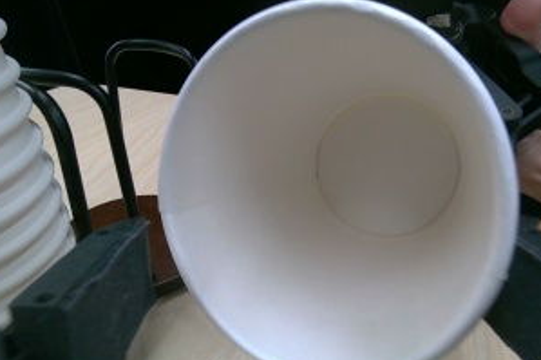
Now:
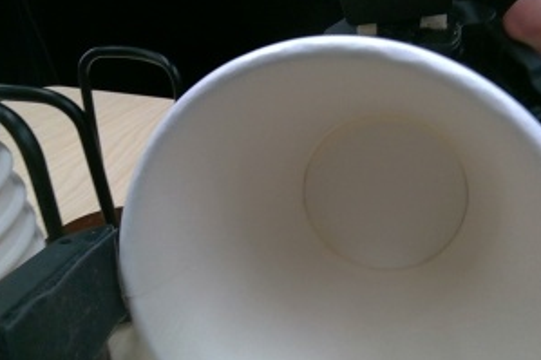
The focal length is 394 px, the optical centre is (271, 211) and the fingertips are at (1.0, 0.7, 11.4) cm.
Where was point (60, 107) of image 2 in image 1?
[87, 91]
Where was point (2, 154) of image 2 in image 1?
[34, 131]
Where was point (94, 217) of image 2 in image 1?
[115, 204]
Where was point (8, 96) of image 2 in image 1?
[41, 81]
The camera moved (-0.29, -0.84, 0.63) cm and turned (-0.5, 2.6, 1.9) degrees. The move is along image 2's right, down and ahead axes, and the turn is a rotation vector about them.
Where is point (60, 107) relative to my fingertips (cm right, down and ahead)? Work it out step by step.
Same point in image 1: (87, 91)
Lens distortion: small
Without the rotation = (87, 91) rotated by (0.5, -2.6, -1.9) degrees = (60, 91)
Parallax in y = 91 - 107 = -16 px
Pixels from centre = 91 - 211 = -120 px
Depth = (focal length · move down - pixels from centre · move ahead) / parallax = (394 · (-0.84) - (-120) · 0.63) / (-16) = (-330.96 - (-75.6)) / (-16) = -255.36 / (-16) = 16.0 cm
Right of the camera = (x - centre x) · depth / focal length = (60 - 271) · 16.0 / 394 = -8.6 cm
Down from the camera = (y - centre y) · depth / focal length = (107 - 211) · 16.0 / 394 = -4.2 cm
From the fingertips = (right, down, depth) - fingertips = (-8.6, -4.2, 16.0) - (1.0, 0.7, 11.4) = (-9.6, -4.9, 4.6) cm
Between the fingers? no
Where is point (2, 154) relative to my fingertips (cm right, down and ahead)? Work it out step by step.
Same point in image 1: (34, 131)
Lens distortion: small
Without the rotation = (34, 131) rotated by (0.5, -2.6, -1.9) degrees = (6, 133)
Parallax in y = 133 - 154 = -21 px
Pixels from centre = 133 - 211 = -78 px
Depth = (focal length · move down - pixels from centre · move ahead) / parallax = (394 · (-0.84) - (-78) · 0.63) / (-21) = (-330.96 - (-49.14)) / (-21) = -281.82 / (-21) = 13.4 cm
Right of the camera ≈ -9.3 cm
Down from the camera ≈ -2.0 cm
From the fingertips = (right, down, depth) - fingertips = (-9.3, -2.0, 13.4) - (1.0, 0.7, 11.4) = (-10.3, -2.7, 2.0) cm
Between the fingers? no
